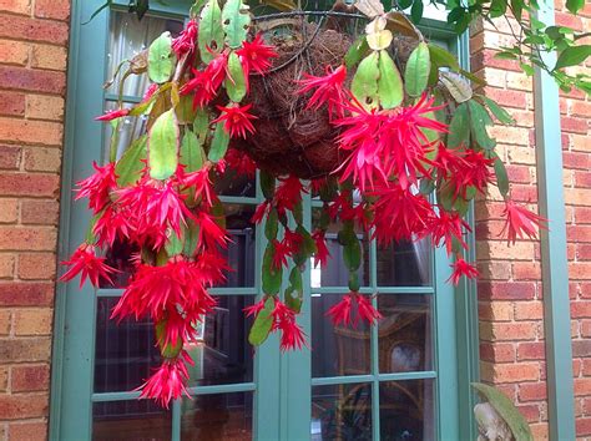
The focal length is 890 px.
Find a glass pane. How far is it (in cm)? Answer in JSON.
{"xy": [122, 350], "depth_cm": 242.8}
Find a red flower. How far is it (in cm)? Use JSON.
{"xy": [87, 267], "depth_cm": 144.9}
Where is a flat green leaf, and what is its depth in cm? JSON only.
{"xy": [163, 146], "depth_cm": 138.5}
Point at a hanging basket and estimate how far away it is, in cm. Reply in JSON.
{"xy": [283, 101], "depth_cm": 162.1}
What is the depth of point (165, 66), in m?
1.526
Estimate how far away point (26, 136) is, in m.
2.191
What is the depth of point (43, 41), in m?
2.240
